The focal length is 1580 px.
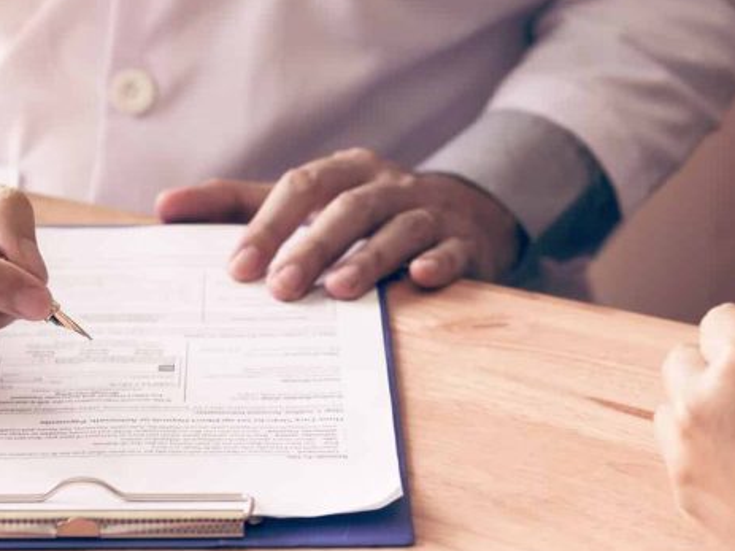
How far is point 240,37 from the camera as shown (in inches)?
49.2

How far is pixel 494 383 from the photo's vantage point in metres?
0.84

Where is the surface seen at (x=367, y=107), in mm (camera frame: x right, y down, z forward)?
(0, -141, 1317)

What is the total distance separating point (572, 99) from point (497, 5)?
0.14 metres

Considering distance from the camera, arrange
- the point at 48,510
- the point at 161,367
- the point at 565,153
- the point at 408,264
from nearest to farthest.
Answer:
the point at 48,510 < the point at 161,367 < the point at 408,264 < the point at 565,153

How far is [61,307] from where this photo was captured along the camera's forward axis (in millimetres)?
886

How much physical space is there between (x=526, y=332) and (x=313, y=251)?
142mm

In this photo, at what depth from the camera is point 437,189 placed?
3.65ft

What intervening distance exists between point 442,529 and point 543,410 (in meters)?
0.13

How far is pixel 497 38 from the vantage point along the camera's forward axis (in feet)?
4.48

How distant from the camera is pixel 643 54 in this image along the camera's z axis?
4.12ft

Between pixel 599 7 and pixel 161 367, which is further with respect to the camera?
pixel 599 7

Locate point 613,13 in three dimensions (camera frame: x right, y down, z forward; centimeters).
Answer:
(20, -21, 128)

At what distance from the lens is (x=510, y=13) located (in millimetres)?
1337

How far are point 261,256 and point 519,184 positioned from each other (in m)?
0.28

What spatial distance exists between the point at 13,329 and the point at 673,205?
3.41 feet

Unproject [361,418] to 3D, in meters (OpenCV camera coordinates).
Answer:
(0.00, 0.07, 0.79)

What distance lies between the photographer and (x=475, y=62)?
1.35 metres

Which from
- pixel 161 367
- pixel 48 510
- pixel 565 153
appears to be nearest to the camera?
pixel 48 510

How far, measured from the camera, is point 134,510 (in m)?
0.69

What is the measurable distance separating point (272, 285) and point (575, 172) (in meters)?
0.36

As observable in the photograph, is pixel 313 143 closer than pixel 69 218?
No
